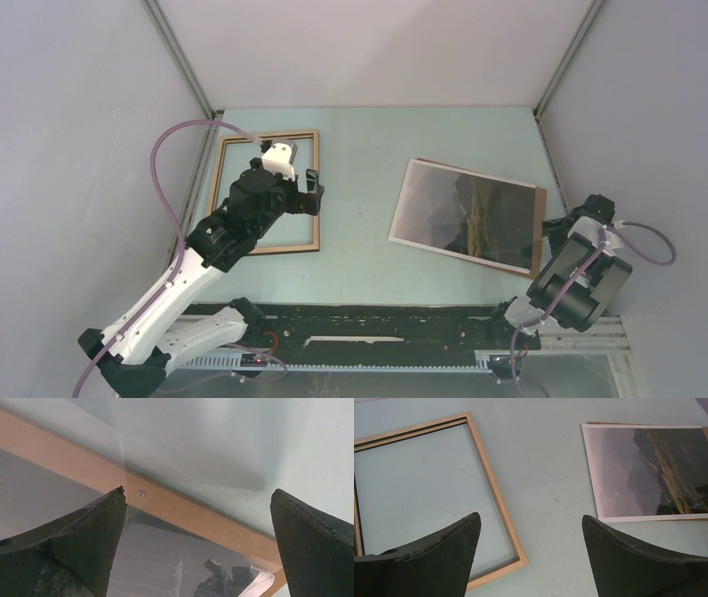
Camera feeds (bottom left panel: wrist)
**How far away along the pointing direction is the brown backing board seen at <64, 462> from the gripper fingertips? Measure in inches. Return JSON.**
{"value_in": 1.1}

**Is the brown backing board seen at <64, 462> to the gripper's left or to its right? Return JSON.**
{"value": "left"}

